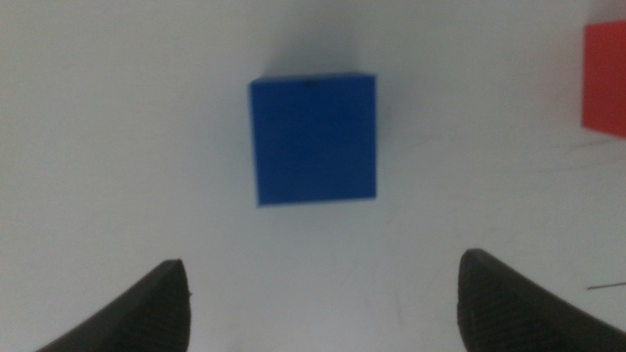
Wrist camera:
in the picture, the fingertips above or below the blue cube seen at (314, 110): below
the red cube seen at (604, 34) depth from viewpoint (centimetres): 20.3
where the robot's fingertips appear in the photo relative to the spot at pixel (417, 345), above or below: above
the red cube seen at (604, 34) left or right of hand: right
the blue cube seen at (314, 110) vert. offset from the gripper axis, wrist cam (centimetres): up: 3.4
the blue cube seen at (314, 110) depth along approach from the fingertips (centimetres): 7.0
